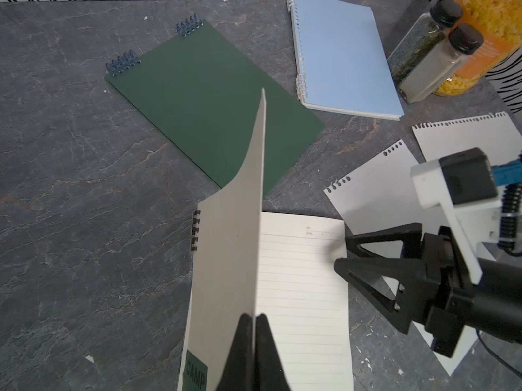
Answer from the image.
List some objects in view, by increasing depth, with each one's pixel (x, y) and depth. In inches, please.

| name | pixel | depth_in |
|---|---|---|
| green notebook | [200, 91] | 12.6 |
| white torn paper sheet | [379, 194] | 12.7 |
| glass spice jar | [433, 26] | 13.3 |
| light blue notebook | [342, 67] | 15.3 |

